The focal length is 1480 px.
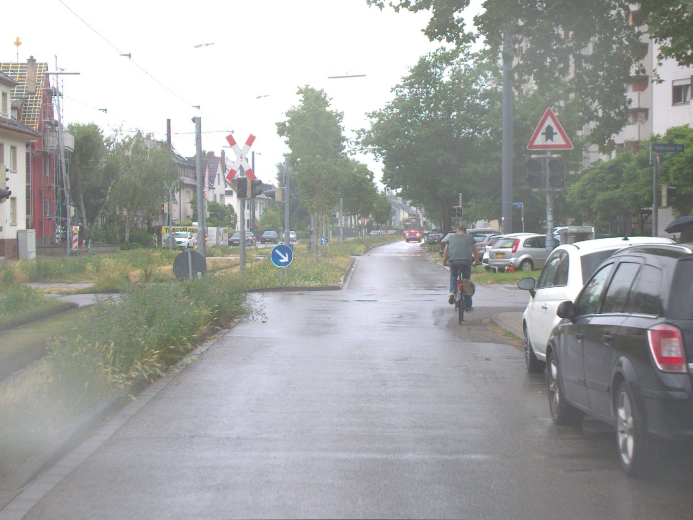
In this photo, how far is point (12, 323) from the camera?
76.4ft

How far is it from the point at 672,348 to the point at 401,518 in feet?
6.41

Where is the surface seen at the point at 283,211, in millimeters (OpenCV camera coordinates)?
(-1643, -1254, 38643)

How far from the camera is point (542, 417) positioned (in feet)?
40.9

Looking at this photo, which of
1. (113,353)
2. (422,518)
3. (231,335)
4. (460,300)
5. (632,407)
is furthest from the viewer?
(460,300)

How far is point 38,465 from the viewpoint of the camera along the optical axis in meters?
9.35

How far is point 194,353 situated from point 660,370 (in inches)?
346

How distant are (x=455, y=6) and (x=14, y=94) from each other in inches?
2088

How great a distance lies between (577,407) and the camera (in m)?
11.9

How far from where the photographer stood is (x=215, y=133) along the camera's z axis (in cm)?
3935

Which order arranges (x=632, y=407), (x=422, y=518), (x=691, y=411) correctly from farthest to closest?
(x=632, y=407) > (x=691, y=411) > (x=422, y=518)

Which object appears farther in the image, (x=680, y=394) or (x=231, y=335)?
(x=231, y=335)

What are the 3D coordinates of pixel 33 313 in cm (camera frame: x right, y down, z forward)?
(-529, 91, 2500)

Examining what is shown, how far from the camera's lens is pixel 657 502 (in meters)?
8.80

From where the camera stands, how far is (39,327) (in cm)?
2222

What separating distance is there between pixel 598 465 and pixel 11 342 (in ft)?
35.3

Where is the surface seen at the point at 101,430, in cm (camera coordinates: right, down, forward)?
(-183, 126, 1108)

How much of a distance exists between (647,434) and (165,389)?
20.1 ft

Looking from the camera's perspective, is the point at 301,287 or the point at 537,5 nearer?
the point at 537,5

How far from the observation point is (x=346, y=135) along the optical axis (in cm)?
5191

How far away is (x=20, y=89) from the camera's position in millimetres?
78135

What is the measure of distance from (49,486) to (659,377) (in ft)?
12.1
